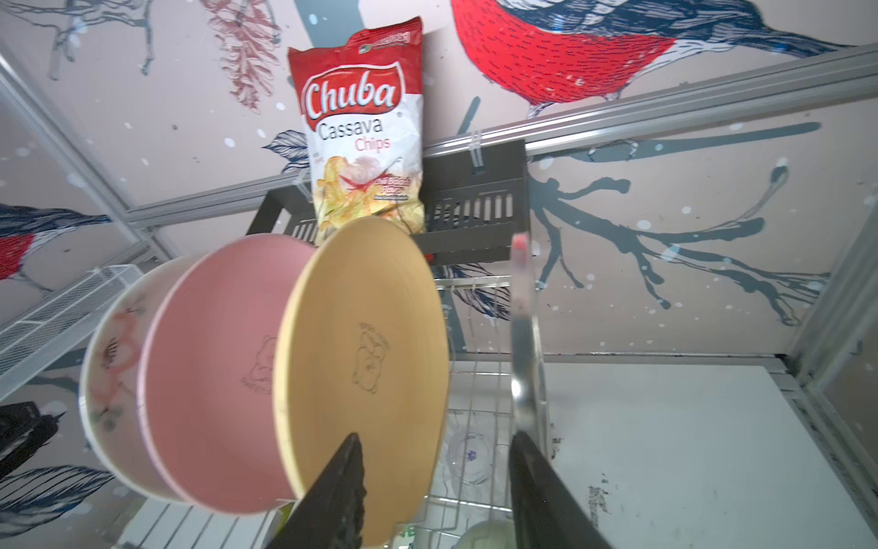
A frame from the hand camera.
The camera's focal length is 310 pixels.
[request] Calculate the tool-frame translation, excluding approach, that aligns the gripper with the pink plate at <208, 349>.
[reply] 6.3 inches to the left / 2.3 inches down
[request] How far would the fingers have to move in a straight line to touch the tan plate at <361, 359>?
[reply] 5.2 inches
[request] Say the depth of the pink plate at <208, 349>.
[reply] 8.6 inches
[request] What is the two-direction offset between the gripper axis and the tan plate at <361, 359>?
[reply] 2.0 inches to the left / 2.4 inches down
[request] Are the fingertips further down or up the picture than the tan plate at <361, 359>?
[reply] down
